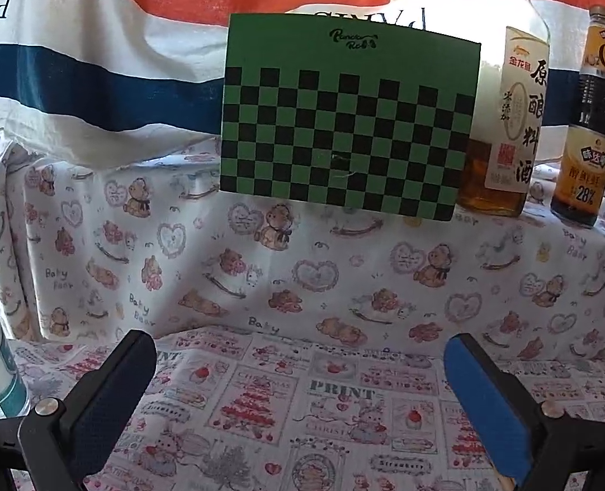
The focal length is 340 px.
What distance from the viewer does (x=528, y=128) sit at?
0.23 m

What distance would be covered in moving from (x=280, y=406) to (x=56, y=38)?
1.271ft

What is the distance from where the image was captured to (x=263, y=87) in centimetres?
21.0

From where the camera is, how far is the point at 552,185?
0.33 m

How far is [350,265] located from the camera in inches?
10.52

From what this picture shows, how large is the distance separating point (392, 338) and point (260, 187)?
0.18 m

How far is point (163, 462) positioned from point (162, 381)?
0.08 metres

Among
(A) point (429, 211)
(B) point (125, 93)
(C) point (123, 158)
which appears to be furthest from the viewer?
(C) point (123, 158)

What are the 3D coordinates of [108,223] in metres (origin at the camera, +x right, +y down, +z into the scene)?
(-0.188, -0.020, 0.294)

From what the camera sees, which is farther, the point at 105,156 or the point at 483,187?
the point at 105,156

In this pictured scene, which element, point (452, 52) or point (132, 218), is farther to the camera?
point (132, 218)

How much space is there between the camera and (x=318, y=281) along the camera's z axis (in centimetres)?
27.6

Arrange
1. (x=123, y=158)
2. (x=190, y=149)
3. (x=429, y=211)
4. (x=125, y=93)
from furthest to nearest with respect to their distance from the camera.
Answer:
(x=190, y=149) → (x=123, y=158) → (x=125, y=93) → (x=429, y=211)

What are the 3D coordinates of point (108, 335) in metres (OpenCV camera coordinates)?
(-0.226, 0.107, 0.346)

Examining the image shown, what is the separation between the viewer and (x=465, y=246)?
255mm

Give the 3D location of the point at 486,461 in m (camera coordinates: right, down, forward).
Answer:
(0.135, 0.160, 0.189)

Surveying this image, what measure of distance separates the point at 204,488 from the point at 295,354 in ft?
0.50

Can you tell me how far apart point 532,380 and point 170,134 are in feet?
1.43

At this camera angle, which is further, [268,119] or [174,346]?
[174,346]

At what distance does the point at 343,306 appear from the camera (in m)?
0.29

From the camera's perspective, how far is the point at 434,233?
0.25 metres

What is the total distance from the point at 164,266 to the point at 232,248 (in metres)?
0.07

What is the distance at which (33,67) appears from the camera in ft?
0.71
